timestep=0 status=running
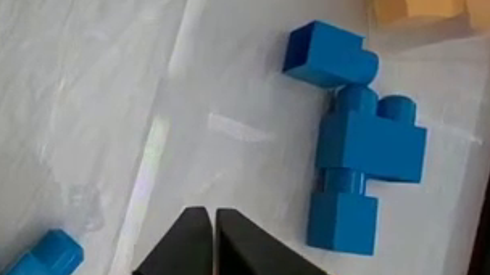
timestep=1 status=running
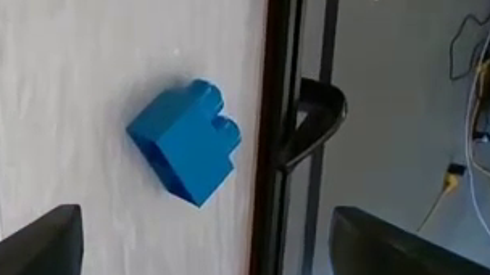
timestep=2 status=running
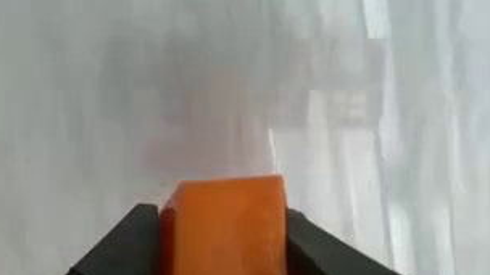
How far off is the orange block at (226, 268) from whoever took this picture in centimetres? 9.1
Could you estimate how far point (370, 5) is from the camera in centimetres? 17.6
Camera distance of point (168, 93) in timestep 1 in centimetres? 33.1
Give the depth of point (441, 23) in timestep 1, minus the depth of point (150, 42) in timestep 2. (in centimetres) 229.6
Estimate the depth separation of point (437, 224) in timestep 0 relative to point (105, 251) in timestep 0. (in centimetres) 10.7
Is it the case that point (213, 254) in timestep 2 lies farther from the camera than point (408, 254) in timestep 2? no
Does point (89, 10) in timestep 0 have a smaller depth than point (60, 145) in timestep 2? no
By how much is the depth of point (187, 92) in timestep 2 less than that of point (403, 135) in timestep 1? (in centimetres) 231.8
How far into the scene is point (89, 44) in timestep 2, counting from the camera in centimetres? 17.5
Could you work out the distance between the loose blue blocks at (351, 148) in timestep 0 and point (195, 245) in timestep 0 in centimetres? 28.1
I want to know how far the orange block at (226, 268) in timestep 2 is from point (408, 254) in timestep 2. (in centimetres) 12.6
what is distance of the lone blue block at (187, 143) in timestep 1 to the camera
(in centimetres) 31.9
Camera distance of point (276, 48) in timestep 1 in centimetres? 39.3
